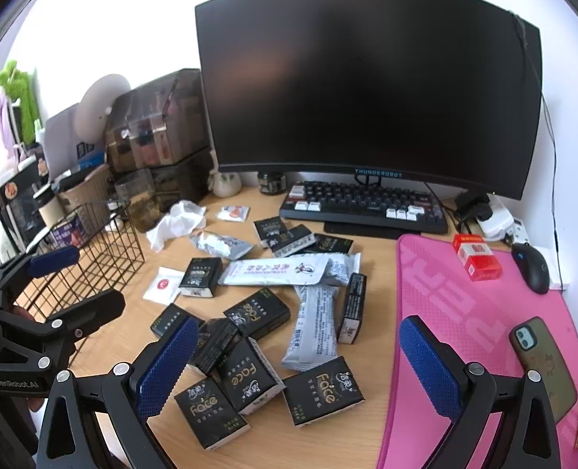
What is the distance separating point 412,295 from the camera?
0.888ft

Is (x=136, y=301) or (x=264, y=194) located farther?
(x=264, y=194)

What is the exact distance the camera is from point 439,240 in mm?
354

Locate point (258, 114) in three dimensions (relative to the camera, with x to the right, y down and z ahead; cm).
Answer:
(-4.9, -18.5, 34.1)

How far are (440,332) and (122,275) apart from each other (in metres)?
0.489

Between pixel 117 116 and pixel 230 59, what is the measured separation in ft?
1.206

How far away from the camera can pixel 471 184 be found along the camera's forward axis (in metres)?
0.302

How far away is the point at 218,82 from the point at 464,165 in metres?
0.405

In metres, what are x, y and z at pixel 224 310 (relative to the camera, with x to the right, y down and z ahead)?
(-0.075, 0.087, 0.263)

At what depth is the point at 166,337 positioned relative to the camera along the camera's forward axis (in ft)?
0.275

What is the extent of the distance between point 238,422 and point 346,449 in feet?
0.319

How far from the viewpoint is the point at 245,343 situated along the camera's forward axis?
0.698ft

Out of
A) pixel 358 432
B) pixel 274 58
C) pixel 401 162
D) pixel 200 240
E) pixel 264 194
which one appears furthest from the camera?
pixel 264 194

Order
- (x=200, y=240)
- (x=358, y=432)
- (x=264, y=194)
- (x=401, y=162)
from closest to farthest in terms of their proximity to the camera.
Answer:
(x=358, y=432) → (x=401, y=162) → (x=200, y=240) → (x=264, y=194)

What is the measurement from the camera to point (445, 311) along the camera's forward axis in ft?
0.793

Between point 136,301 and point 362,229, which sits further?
point 362,229

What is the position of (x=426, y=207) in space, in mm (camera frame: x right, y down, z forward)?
(254, -53, 398)

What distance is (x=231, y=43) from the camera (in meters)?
0.274

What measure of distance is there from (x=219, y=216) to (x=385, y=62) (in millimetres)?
392

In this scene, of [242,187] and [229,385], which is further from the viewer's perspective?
[242,187]

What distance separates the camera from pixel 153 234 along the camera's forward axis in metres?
0.422

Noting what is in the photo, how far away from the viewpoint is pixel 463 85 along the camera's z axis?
8.71 inches
